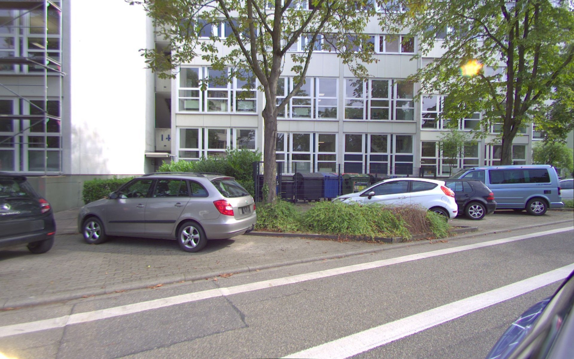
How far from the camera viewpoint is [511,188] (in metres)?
11.9

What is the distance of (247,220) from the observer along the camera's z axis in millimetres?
6044

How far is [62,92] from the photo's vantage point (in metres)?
11.5

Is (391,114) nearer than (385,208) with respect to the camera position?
No

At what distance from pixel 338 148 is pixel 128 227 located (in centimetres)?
1635

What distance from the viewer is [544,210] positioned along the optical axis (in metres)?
11.7

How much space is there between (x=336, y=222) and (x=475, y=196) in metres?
6.51

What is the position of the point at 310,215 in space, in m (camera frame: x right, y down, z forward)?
(0.71, 0.98, 7.65)

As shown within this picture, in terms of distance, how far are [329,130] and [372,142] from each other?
4.44 metres

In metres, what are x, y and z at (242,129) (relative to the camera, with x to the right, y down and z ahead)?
(-2.83, -3.12, 20.45)

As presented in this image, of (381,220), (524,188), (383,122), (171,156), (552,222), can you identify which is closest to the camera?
(381,220)

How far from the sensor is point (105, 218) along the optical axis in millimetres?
6299

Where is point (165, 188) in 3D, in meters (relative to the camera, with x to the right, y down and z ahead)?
(-2.46, 0.25, 6.20)

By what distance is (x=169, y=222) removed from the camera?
5.86 metres

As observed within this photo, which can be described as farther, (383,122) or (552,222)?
(383,122)

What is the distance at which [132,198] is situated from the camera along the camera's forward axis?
20.3ft

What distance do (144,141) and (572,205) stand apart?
72.9ft

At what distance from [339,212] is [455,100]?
1602cm

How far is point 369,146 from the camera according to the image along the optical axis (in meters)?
20.7

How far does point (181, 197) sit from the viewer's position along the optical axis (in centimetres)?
584

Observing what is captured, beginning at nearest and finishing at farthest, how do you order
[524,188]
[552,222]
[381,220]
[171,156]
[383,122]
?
[381,220]
[552,222]
[524,188]
[171,156]
[383,122]

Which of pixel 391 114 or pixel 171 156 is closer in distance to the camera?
pixel 171 156

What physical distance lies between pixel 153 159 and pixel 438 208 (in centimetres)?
1675
